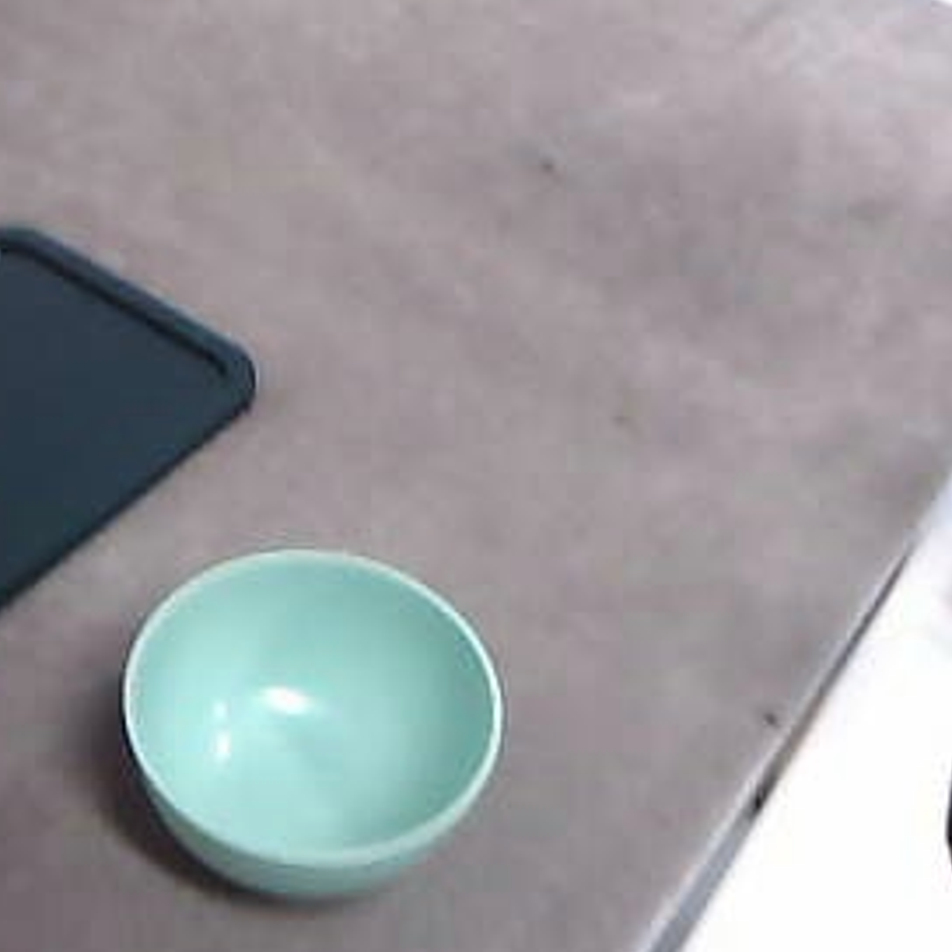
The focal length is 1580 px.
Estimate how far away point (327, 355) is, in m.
0.713
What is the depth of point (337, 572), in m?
0.550
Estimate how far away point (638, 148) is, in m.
0.873
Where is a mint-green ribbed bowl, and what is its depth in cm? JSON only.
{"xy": [309, 694], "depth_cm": 55.6}
